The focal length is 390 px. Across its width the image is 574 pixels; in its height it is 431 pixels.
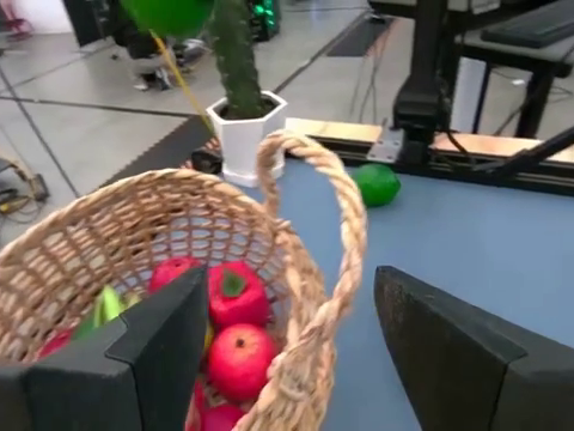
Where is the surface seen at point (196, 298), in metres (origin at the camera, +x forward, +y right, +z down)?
(0.089, -0.021, 0.019)

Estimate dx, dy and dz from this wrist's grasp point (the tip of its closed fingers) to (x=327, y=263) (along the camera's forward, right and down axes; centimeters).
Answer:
(45.2, 5.5, 4.9)

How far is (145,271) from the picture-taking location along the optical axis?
1.570 ft

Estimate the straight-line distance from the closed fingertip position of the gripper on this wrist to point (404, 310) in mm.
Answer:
32

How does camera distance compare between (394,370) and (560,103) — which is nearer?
(394,370)

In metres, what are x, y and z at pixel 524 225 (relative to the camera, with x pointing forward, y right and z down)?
(0.594, 0.346, 0.015)

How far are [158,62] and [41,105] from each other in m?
1.32

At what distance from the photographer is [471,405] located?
68 mm

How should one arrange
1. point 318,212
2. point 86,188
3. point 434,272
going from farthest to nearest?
point 86,188, point 318,212, point 434,272

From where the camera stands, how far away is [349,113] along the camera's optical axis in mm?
2929

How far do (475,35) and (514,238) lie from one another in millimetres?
758

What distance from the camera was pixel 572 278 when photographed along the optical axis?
0.51 meters

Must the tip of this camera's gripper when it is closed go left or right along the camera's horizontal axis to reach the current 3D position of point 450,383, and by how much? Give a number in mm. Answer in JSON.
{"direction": "right", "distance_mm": 29}

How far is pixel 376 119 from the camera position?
2.81m

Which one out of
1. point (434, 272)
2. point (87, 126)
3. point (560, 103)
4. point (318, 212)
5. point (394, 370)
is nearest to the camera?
point (394, 370)

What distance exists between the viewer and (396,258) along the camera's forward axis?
1.843ft

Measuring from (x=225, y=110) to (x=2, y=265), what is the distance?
502mm

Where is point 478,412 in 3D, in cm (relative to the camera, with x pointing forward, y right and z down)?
(6.7, 3.2, 3.3)

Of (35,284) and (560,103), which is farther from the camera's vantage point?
(560,103)

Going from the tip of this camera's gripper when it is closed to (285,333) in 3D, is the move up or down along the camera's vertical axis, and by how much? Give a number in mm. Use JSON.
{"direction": "down", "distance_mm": 112}

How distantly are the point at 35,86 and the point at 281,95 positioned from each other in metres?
3.11

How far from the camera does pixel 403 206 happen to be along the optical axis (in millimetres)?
651

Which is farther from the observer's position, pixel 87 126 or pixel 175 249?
pixel 87 126

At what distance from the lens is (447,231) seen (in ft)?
1.96

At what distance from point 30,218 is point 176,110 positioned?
155.3 cm

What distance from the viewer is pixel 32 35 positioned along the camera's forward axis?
18.439 feet

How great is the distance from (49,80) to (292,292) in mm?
5340
